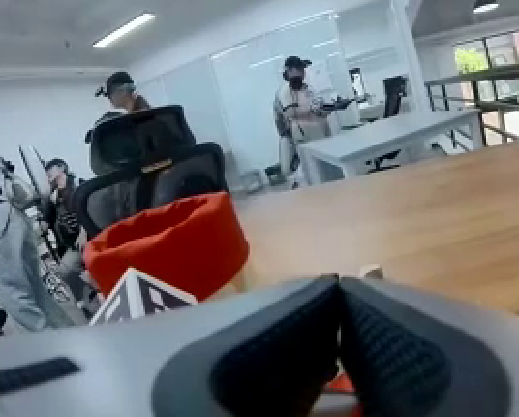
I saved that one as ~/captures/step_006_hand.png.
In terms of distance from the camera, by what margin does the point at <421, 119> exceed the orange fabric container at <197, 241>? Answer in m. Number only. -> 1.35
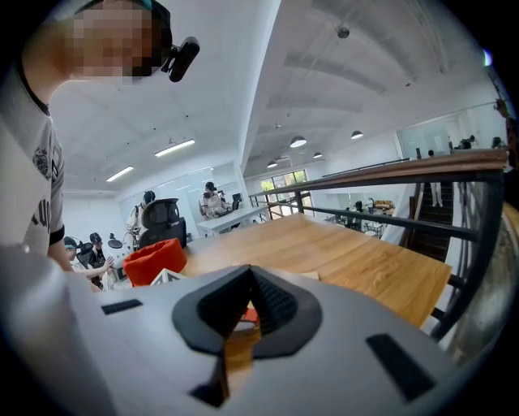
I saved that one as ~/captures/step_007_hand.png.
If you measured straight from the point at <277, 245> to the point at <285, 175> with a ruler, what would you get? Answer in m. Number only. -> 6.11
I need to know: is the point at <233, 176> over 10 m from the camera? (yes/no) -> no
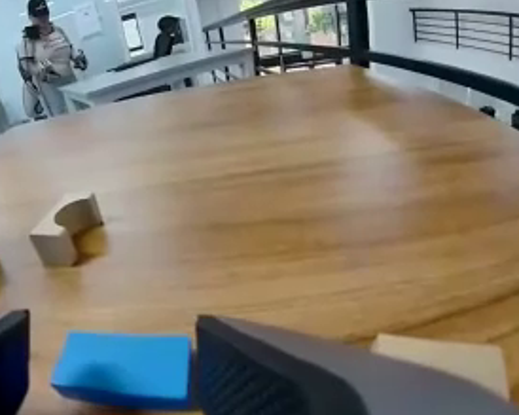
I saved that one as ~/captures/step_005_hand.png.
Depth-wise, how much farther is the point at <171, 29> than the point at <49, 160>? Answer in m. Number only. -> 2.00
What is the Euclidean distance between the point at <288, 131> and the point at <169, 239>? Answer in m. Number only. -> 0.22
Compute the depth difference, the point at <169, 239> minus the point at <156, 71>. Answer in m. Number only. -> -1.01
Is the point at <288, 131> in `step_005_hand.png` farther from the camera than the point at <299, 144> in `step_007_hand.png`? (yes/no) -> no
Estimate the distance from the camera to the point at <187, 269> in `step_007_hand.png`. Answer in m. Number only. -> 0.53
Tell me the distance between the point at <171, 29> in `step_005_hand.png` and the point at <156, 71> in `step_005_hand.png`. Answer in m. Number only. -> 1.55
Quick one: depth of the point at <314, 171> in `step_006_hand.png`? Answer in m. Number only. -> 2.30
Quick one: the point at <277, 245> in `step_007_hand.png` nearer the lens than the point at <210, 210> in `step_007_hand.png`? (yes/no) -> yes
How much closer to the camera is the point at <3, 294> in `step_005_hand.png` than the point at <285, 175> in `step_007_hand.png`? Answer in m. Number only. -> 6.01
